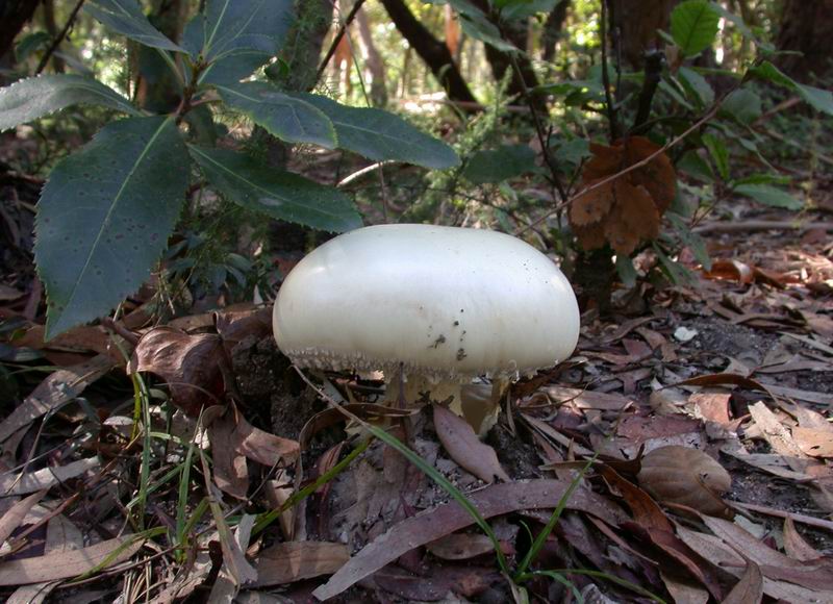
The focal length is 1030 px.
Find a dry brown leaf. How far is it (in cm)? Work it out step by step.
Pixel: (298, 561)
Edge pixels: (256, 570), (349, 553)
Apparent span = √((349 − 256)² + (570 − 553)²) = 95 px
Real span ≈ 3.5 cm
Distance = focal length × real span / apparent span = 1030 × 3.5 / 95 = 37.9 cm
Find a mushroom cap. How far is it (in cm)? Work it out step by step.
Pixel: (427, 305)
Edge pixels: (275, 301), (577, 307)
Apparent span = √((577 − 275)² + (307 − 301)²) = 302 px
Real span ≈ 11.7 cm
Distance = focal length × real span / apparent span = 1030 × 11.7 / 302 = 39.9 cm
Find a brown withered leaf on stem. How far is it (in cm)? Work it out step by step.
Pixel: (623, 196)
Edge pixels: (590, 249), (653, 143)
Apparent span = √((653 − 590)² + (249 − 143)²) = 123 px
Real span ≈ 6.7 cm
Distance = focal length × real span / apparent span = 1030 × 6.7 / 123 = 56.1 cm
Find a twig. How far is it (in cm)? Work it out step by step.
Pixel: (629, 167)
Edge pixels: (514, 233), (725, 96)
Apparent span = √((725 − 514)² + (233 − 96)²) = 252 px
Real span ≈ 12.8 cm
Distance = focal length × real span / apparent span = 1030 × 12.8 / 252 = 52.3 cm
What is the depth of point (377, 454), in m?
0.417
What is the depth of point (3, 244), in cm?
57.5
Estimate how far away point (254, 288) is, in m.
0.510
